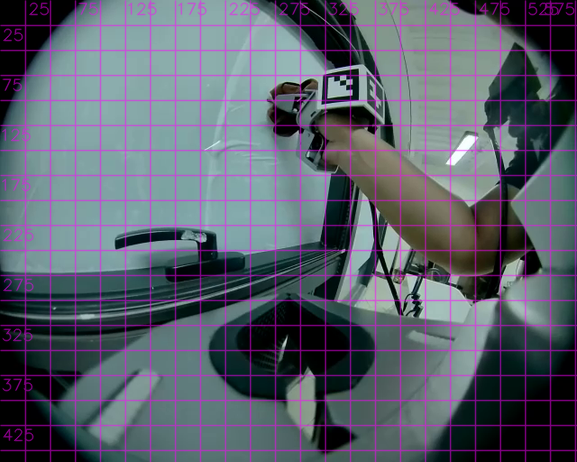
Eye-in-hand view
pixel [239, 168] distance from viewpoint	22 cm
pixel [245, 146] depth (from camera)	22 cm
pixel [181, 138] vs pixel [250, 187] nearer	pixel [181, 138]
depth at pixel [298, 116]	17 cm
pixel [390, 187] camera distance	15 cm
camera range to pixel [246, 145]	22 cm
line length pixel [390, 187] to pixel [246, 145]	24 cm
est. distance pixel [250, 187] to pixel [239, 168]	4 cm
